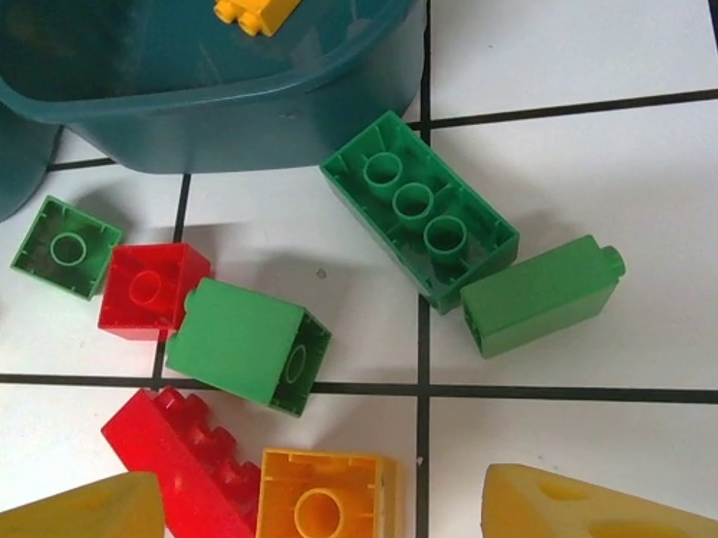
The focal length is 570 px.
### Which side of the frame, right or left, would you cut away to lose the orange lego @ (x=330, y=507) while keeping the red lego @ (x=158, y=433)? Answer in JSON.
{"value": "right"}

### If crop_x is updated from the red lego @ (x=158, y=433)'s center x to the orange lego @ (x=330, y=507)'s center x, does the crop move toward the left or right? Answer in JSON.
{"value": "right"}

